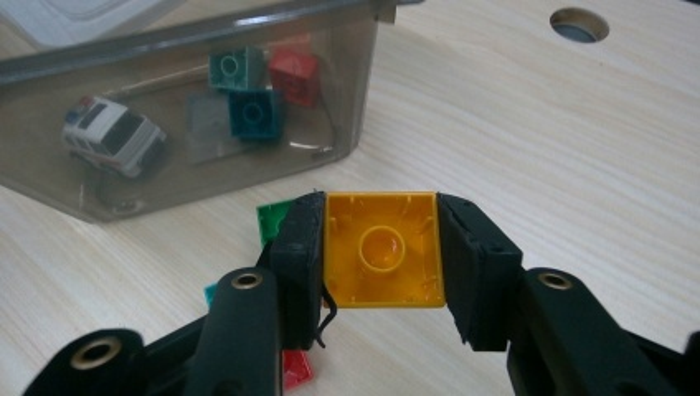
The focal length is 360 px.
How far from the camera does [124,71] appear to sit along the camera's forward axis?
12.5cm

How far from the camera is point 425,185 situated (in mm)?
242

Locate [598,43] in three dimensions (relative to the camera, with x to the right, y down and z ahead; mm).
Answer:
(215, -133, 307)

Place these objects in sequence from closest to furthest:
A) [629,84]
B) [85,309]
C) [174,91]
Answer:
[174,91] < [85,309] < [629,84]

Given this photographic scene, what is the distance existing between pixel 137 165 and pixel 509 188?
22.3cm

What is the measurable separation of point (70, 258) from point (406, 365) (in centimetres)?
21.4

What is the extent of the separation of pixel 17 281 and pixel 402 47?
32.0 cm

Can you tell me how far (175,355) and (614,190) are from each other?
273mm

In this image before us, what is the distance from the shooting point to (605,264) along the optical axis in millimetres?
212

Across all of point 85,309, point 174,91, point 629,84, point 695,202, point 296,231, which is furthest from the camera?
point 629,84

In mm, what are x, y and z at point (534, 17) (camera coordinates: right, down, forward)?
(169, -165, 325)

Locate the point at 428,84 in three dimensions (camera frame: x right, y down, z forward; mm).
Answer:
(63, -90, 286)

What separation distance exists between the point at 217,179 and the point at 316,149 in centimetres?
6.6

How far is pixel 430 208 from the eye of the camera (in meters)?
0.10

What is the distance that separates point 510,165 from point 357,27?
15.2cm

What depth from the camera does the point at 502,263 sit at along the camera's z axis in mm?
71

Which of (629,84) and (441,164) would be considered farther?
(629,84)

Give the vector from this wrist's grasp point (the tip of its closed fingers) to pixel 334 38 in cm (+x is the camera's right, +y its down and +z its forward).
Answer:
(-1.5, -7.6, 4.3)

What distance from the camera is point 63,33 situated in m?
0.31

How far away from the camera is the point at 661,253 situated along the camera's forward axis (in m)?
0.22

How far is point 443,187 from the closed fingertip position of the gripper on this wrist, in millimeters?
140

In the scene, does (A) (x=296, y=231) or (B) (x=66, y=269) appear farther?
(B) (x=66, y=269)

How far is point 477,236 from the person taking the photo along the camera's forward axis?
3.01 inches

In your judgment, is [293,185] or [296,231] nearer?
[296,231]

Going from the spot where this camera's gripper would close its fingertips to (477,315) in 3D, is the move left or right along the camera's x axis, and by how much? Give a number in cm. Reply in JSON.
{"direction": "right", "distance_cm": 1.8}

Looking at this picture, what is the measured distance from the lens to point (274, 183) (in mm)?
246

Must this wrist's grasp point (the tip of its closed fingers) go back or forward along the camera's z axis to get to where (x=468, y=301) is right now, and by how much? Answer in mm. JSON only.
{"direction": "back", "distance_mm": 36}
